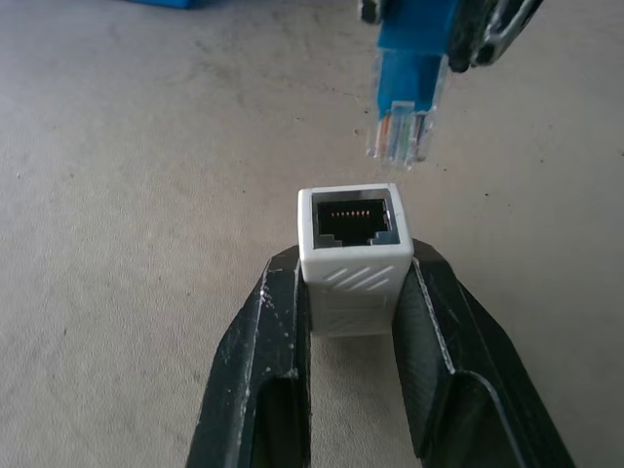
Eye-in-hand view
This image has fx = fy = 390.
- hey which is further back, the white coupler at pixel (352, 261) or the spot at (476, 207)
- The spot at (476, 207).
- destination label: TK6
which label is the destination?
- The destination label is TK6.
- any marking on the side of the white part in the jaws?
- Raised diagonal ridges
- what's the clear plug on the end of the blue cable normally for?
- It connects a network cable to a matching socket.
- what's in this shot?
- A dark gripper holds a white network coupler with its socket facing the camera, while a blue cable with a clear plug hangs above it over a plain grey surface.
